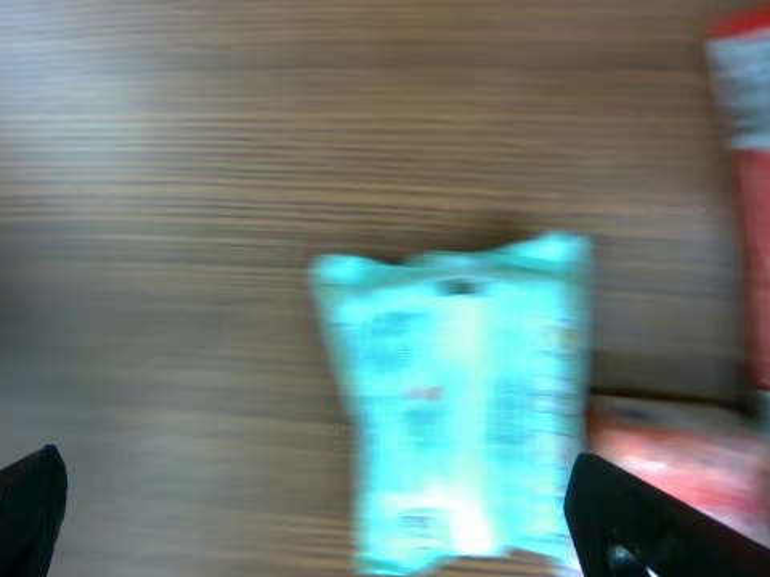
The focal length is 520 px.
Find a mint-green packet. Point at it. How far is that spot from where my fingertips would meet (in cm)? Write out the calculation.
Where the fingertips would meet: at (314, 478), depth ≈ 9.5 cm
Mint-green packet: at (457, 326), depth ≈ 15.8 cm
Forward = object depth - fingertip depth = 15.8 - 9.5 = 6.3 cm
Right of the fingertips ≈ 4.3 cm
Down from the fingertips ≈ -2.3 cm
Straight-line distance = √(forward² + right² + down²) = √(6.3² + 4.3² + (-2.3)²) = 8.0 cm
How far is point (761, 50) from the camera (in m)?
0.15
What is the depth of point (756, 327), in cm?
17.8
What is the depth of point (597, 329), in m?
0.18
